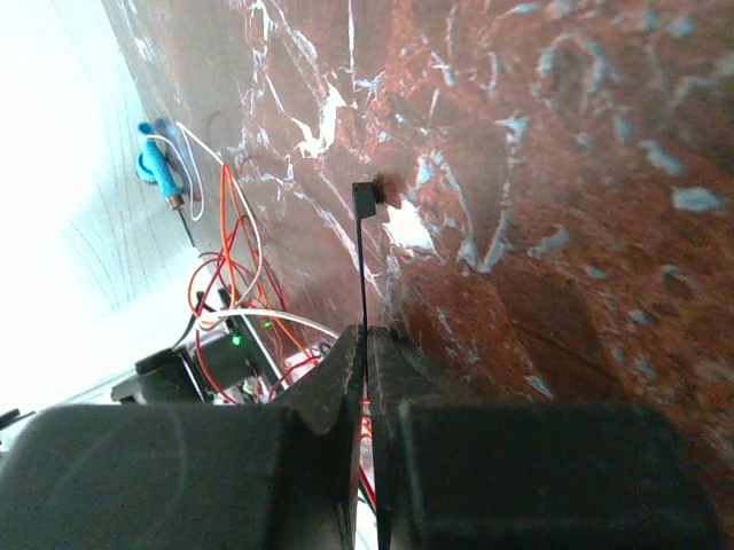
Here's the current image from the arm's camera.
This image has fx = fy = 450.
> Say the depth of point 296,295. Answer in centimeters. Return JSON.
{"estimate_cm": 24.4}
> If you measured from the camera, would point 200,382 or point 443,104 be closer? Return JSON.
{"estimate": "point 443,104"}
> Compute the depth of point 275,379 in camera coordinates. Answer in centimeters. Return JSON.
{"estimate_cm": 48.2}
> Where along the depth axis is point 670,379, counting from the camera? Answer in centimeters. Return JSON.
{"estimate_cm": 6.3}
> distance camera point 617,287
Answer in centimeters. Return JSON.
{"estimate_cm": 6.4}
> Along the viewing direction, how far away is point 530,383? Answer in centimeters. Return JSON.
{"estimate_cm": 9.2}
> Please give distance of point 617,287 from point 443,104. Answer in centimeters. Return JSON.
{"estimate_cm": 4.2}
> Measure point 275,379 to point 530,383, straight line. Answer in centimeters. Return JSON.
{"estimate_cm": 42.2}
